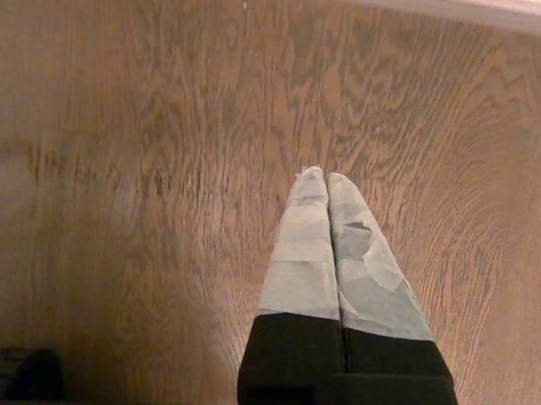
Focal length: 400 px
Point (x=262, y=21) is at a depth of 21 in.
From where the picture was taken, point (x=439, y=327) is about 23 in away.
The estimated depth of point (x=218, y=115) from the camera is 21 in.
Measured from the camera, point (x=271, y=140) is 22 in away.
